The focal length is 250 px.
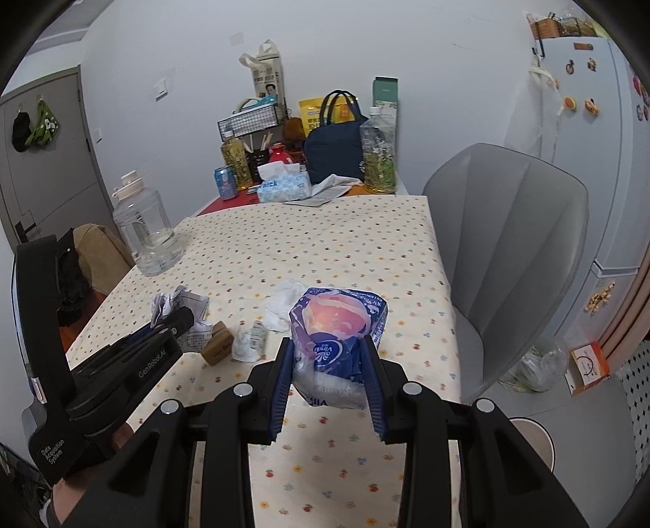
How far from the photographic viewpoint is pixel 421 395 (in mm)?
70

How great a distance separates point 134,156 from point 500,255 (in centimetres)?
179.2

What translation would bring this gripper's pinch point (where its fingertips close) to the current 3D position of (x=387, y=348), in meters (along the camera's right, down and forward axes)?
(0.067, 0.040, 0.131)

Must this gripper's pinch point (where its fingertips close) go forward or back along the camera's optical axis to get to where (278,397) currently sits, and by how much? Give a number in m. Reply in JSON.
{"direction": "back", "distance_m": 0.049}

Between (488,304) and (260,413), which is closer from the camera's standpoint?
(260,413)

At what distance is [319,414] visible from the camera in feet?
0.691

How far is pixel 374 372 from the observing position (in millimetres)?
87

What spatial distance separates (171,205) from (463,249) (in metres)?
1.465

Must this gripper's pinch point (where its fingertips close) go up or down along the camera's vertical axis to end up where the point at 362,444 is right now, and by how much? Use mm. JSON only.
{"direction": "down", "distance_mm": 108}

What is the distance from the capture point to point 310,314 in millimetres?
136

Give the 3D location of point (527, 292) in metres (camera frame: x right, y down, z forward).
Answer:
(0.415, 0.029, 0.387)

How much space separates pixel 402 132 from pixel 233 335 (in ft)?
3.162

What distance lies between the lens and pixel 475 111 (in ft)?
2.329

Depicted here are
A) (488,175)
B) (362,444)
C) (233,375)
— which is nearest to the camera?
(362,444)

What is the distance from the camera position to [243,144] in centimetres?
81.4

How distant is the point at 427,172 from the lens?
937 mm

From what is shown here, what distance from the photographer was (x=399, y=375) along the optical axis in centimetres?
8.6

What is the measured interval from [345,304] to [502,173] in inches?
23.50

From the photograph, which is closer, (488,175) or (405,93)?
(488,175)

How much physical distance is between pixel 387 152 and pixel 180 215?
123.2 centimetres

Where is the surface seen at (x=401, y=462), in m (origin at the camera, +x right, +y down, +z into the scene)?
(0.064, 0.155, 0.162)

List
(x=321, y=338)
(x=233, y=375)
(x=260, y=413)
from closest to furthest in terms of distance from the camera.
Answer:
(x=260, y=413), (x=321, y=338), (x=233, y=375)

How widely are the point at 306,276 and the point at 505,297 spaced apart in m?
0.465

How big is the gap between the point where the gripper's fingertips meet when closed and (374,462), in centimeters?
13.1

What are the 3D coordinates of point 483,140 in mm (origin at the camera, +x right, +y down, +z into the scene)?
(673, -587, 781)

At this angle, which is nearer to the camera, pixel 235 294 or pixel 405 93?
pixel 235 294

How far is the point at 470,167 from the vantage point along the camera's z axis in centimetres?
53.0
